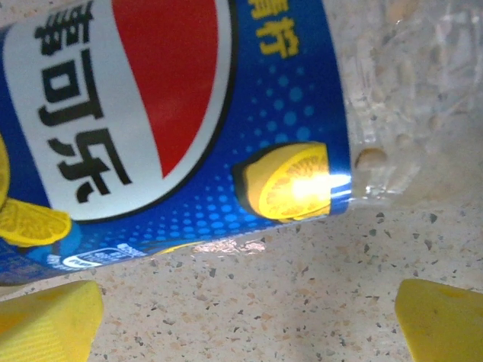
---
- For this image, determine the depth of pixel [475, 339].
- I'd say 2.5 inches.
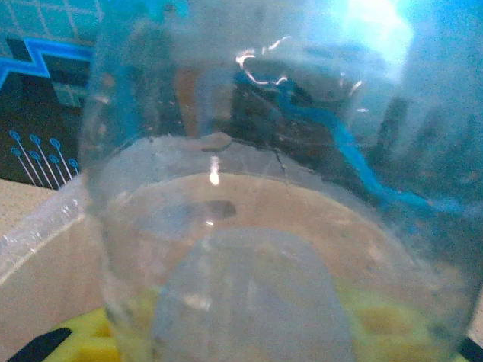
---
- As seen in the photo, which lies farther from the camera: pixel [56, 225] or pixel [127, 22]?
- pixel [127, 22]
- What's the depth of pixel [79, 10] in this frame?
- Around 13.1 inches.
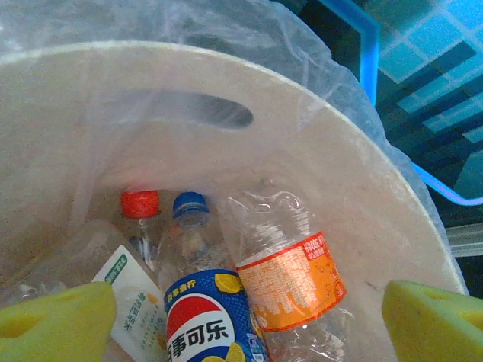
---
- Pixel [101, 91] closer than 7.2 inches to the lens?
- Yes
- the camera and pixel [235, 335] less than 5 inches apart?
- No
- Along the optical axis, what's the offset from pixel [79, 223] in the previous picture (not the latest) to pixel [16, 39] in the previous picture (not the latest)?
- 7.4 inches.
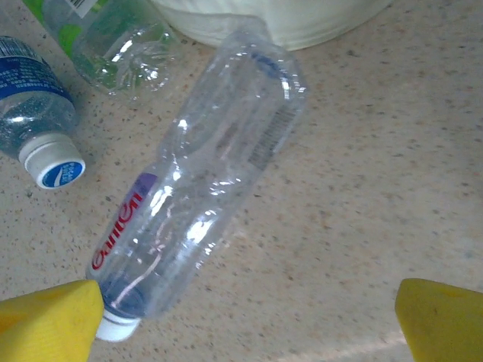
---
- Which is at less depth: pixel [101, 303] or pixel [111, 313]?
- Pixel [101, 303], it seems.
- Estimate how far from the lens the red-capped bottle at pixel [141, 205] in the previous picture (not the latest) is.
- 9.5 inches, roughly.
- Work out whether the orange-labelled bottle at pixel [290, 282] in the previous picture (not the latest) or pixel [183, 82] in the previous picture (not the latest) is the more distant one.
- The orange-labelled bottle at pixel [290, 282] in the previous picture (not the latest) is the more distant one.
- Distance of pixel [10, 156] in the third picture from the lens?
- Its depth is about 4.9 inches.
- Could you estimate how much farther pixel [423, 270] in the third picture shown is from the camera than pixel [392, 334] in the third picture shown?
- Pixel [423, 270] in the third picture shown is farther by 2.8 inches.
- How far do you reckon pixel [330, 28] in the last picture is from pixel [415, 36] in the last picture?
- Approximately 2.0 inches.
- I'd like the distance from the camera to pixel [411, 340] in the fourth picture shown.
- Roughly 3.4 inches.
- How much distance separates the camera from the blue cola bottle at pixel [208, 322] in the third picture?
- Looks like 6.4 inches.
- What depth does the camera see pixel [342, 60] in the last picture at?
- 7.2 inches, roughly.
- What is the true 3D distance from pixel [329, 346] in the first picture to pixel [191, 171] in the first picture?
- It's about 4.4 inches.
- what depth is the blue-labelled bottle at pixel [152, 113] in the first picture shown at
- Approximately 1.7 inches.
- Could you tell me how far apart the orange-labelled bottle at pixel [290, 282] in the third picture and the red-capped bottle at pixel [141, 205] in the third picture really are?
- They're about 5.4 inches apart.
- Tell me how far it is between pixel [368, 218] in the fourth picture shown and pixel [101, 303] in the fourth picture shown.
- Somewhere around 5.6 inches.
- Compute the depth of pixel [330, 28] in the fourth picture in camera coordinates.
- It's roughly 6.7 inches from the lens.
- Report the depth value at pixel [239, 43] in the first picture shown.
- I'd estimate 1.6 inches.
